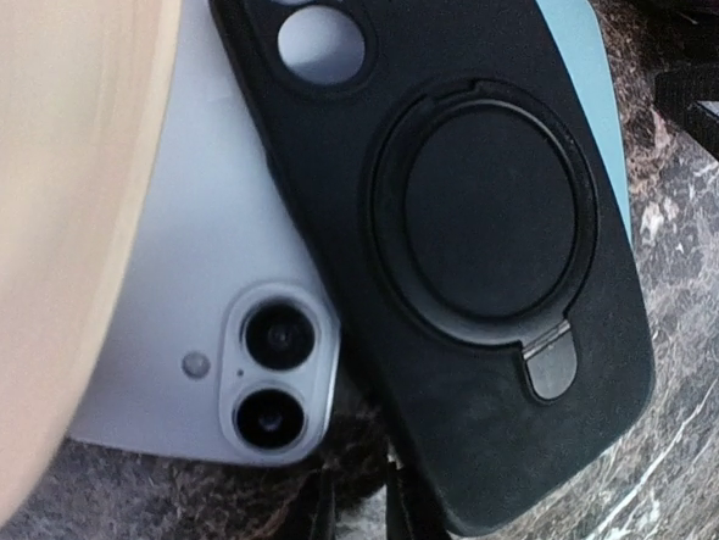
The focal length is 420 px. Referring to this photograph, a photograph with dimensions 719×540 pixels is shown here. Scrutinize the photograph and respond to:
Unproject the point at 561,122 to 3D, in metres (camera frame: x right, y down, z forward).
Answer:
(0.047, -0.034, 0.085)

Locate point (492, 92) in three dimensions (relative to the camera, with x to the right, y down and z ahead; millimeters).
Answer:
(28, -37, 79)

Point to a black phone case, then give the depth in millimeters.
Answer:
(483, 251), 81 millimeters

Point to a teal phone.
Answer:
(574, 81)

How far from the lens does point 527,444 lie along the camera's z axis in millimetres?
87

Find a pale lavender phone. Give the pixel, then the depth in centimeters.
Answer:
[202,251], 7.9 centimeters

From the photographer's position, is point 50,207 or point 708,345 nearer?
point 50,207

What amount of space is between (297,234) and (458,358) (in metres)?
0.041

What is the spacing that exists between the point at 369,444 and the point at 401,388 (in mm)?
28

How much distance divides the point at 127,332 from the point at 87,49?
2.25 inches

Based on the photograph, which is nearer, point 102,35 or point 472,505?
point 102,35

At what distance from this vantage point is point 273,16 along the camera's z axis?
0.067 metres

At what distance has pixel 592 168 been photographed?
0.290ft

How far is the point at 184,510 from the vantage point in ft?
0.282

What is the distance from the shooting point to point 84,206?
5.9 cm

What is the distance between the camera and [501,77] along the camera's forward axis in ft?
0.262

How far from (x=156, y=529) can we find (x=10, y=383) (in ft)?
0.175

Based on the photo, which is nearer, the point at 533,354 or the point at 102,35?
the point at 102,35

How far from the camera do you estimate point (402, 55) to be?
2.91 inches

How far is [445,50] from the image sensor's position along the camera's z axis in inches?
2.99
